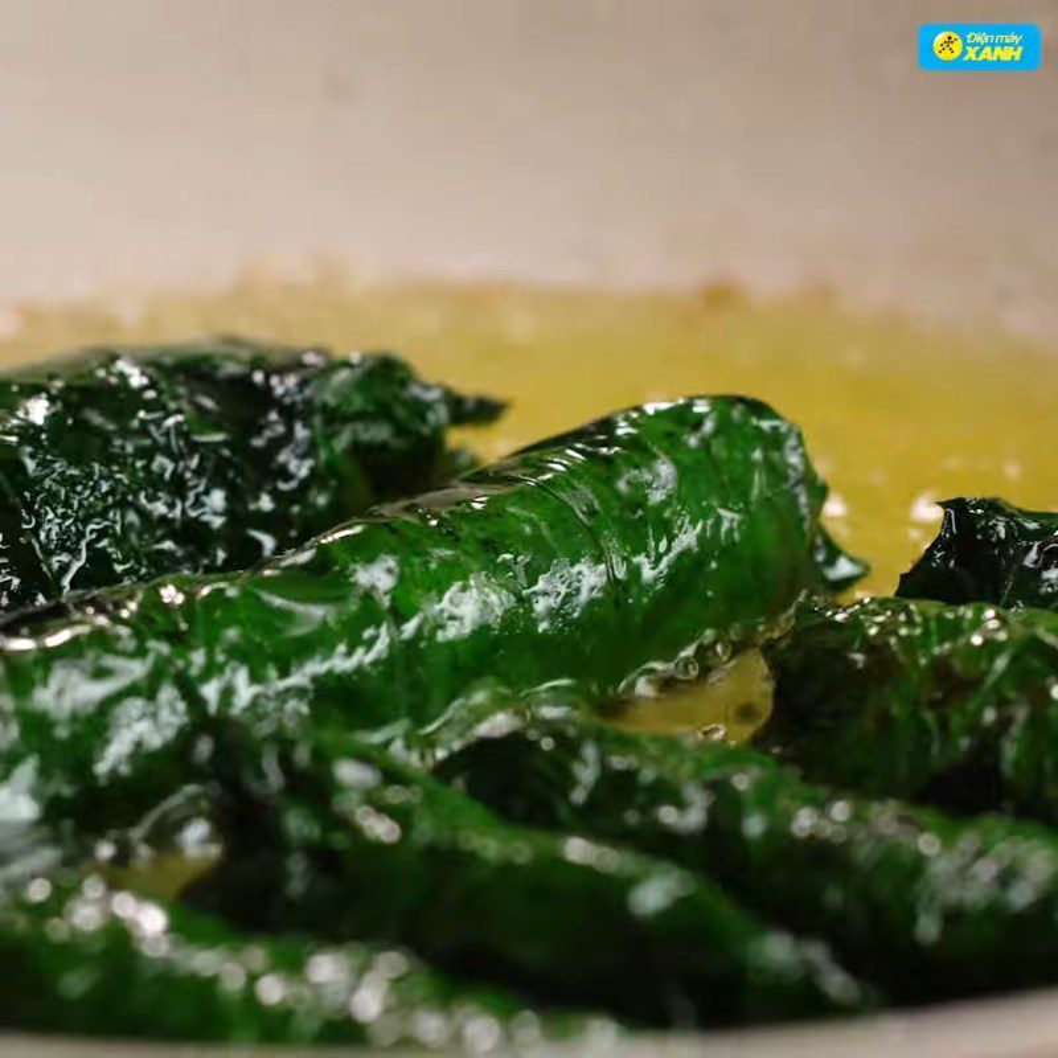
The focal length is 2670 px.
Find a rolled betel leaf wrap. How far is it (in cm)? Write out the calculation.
Position in the image: (492, 889)
Edges: (222, 804), (868, 1005)
Apparent span = sqrt((868 - 222)^2 + (1005 - 804)^2) = 677 px
Actual span: about 6.5 cm
Distance = focal length * actual span / apparent span = 2670 * 6.5 / 677 = 25.6 cm
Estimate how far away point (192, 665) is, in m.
0.297
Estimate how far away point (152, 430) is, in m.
0.350
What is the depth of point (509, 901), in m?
0.254
